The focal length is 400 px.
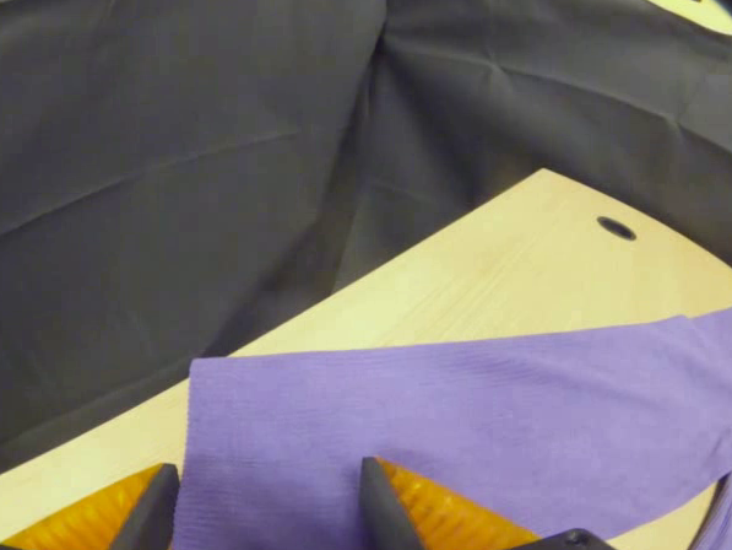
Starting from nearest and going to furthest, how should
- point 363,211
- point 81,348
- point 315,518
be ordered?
point 315,518
point 81,348
point 363,211

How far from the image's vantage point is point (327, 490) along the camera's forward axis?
131 millimetres

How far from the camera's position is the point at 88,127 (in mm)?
422

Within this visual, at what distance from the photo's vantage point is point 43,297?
449 millimetres

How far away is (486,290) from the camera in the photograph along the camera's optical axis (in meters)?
0.27

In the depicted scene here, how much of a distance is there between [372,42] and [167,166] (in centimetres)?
60.0

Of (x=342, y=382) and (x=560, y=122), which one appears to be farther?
(x=560, y=122)

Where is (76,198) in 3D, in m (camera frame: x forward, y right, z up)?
(0.449, -0.410, 0.141)

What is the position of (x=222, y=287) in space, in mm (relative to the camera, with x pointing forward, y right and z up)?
(767, -293, -28)

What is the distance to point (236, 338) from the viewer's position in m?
0.86

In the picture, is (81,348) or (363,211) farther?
(363,211)

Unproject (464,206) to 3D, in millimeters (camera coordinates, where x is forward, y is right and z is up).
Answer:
(885, 232, 179)

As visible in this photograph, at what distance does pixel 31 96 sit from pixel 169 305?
49.7cm

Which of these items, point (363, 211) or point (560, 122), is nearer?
point (560, 122)

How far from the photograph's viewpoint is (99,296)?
539mm

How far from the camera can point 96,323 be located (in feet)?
1.80

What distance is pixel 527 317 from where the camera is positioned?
0.820 feet

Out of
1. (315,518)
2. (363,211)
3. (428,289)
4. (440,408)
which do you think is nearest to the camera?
(315,518)

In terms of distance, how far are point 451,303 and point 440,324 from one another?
25 millimetres

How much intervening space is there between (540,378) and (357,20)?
0.88 metres

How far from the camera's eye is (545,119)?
0.65 metres

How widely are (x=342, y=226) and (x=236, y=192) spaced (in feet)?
1.24

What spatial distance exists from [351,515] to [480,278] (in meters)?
0.21
